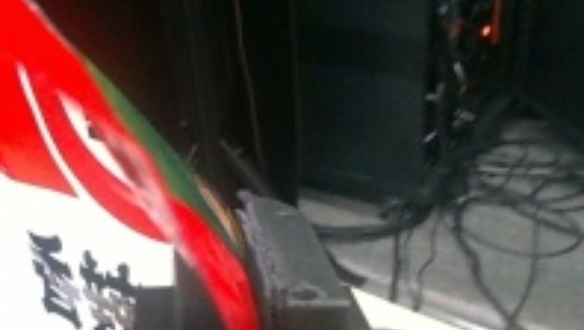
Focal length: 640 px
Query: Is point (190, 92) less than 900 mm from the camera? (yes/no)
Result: No
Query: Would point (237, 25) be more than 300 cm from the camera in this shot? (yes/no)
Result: No
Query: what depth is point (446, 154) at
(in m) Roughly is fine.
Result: 1.68 m
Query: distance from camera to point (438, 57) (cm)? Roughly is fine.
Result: 156 cm
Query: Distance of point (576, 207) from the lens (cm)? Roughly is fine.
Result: 163 cm
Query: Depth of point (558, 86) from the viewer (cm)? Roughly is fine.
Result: 176 cm
